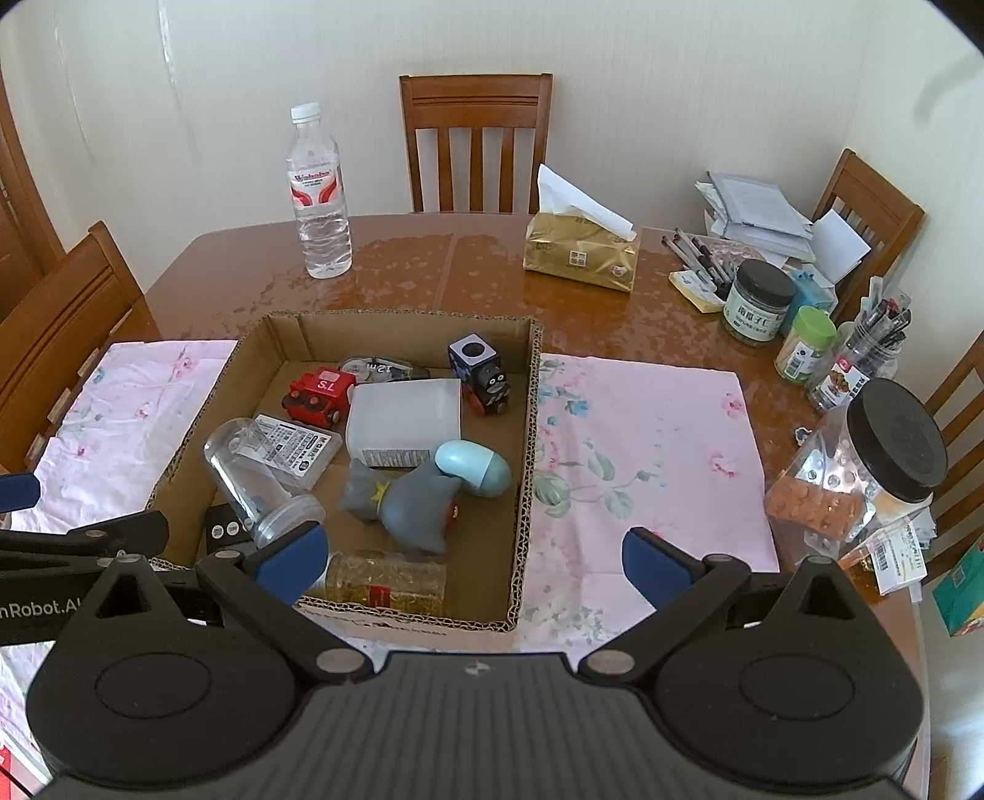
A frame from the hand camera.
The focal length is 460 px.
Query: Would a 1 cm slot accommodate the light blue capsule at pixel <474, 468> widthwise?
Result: no
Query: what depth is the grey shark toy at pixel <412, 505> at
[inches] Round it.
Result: roughly 11 in
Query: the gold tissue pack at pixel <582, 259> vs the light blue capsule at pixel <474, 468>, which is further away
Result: the gold tissue pack
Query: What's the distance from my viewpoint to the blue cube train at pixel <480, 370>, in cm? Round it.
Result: roughly 35 cm
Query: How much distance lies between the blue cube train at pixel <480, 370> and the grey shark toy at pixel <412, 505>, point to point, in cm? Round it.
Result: roughly 12 cm
